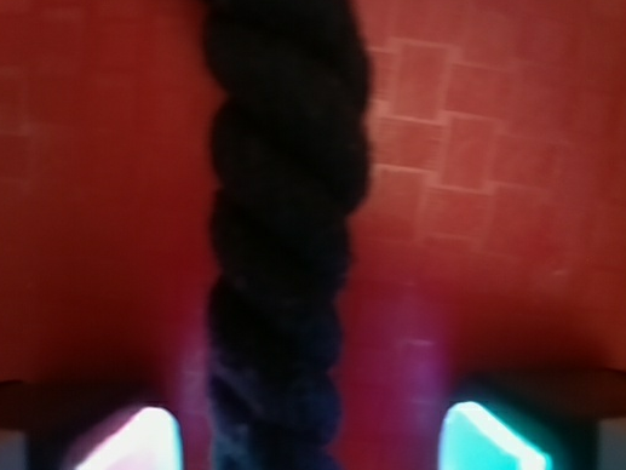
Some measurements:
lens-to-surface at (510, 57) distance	6.1 centimeters.
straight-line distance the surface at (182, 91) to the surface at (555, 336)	7.3 centimeters.
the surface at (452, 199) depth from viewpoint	6.4 centimeters.
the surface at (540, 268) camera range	6.5 centimeters.
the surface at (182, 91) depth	6.1 centimeters.
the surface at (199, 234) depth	6.4 centimeters.
